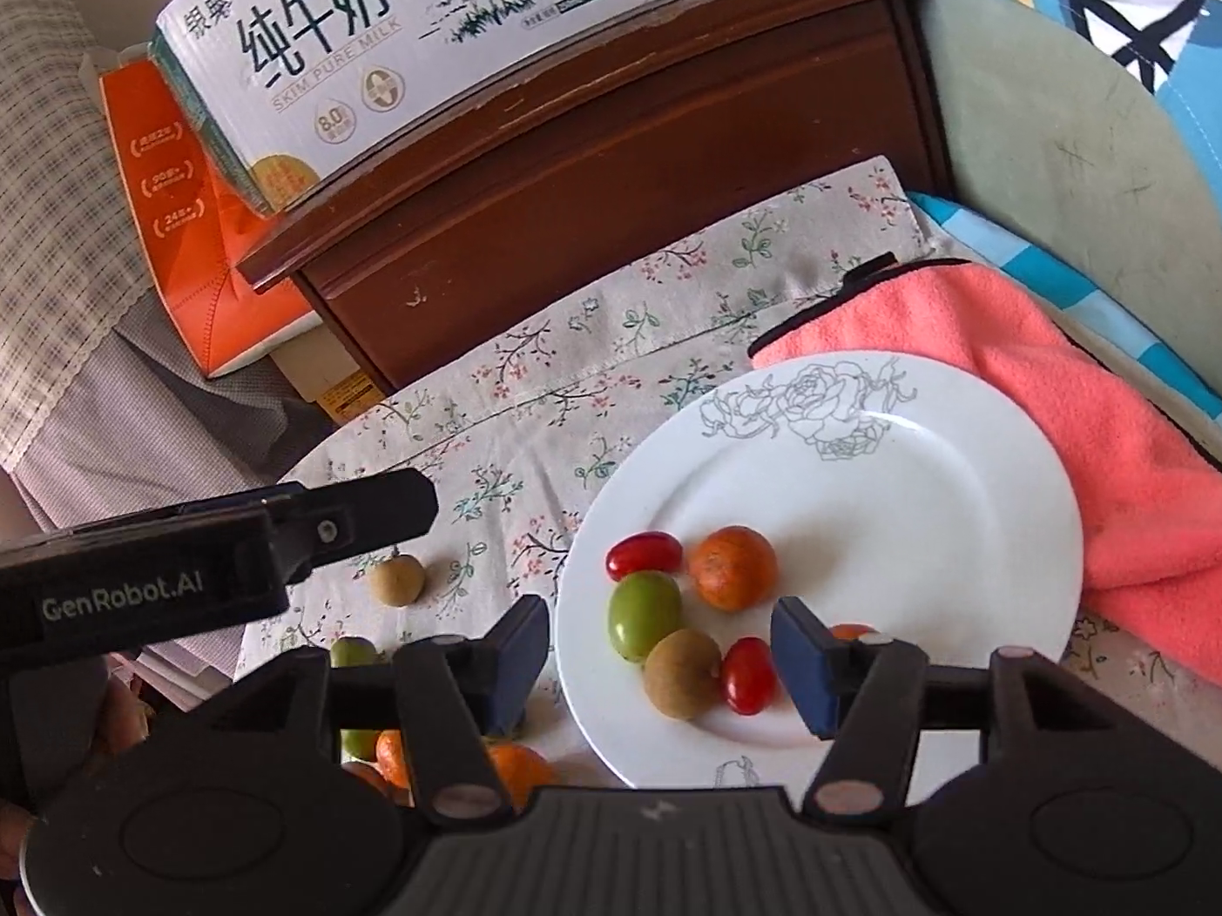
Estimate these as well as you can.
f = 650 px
Q: Is the pink towel at (1190, 565) closer to the left or right edge of the photo?
A: right
Q: Say the pink towel at (1190, 565) is blown leftward. Does it drift toward the middle or the edge of the image?
A: the middle
